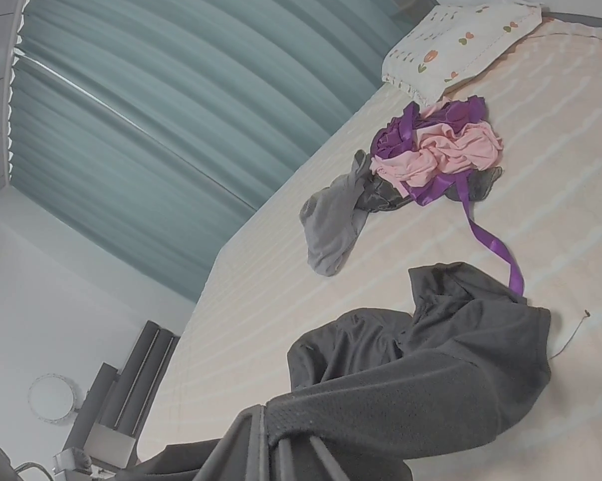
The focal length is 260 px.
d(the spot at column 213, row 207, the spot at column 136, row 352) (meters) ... 1.7
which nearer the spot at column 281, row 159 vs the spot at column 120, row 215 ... spot at column 281, row 159
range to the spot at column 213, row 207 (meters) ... 2.0
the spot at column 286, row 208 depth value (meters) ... 1.2
